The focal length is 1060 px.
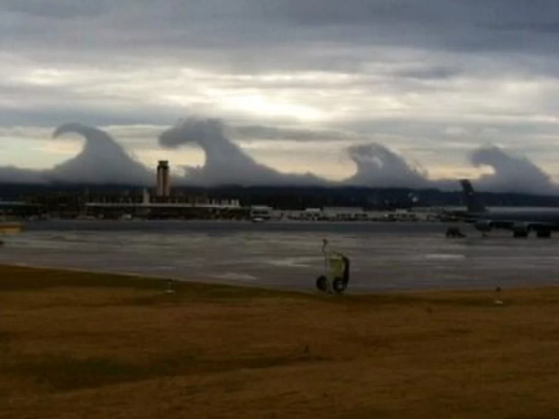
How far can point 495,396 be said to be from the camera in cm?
1392

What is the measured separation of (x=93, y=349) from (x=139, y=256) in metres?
34.2

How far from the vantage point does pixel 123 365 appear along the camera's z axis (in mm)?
16865

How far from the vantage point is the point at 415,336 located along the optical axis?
21.0 meters

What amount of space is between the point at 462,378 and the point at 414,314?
1019cm

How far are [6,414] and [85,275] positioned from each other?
25664 mm

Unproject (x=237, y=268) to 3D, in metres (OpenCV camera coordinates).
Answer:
(-1.72, 2.42, 43.30)

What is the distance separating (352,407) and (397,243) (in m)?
66.6

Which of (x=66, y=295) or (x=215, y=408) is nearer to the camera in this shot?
(x=215, y=408)

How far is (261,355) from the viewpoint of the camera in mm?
18154

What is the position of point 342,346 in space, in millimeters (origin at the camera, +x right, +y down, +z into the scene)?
(1109, 2457, 19453)

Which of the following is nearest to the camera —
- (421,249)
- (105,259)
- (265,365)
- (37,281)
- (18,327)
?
(265,365)

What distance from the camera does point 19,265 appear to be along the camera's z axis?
143ft

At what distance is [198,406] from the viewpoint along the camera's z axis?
1311 centimetres

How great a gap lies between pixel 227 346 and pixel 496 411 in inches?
284

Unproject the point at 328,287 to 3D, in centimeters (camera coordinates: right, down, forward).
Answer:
(144, 233, 3206)

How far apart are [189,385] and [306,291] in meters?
17.5

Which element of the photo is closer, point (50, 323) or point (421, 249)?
point (50, 323)

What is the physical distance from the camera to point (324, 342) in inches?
786

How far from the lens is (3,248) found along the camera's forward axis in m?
60.8

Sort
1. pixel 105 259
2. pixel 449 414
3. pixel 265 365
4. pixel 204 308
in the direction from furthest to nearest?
pixel 105 259 → pixel 204 308 → pixel 265 365 → pixel 449 414

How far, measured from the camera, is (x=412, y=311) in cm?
2639
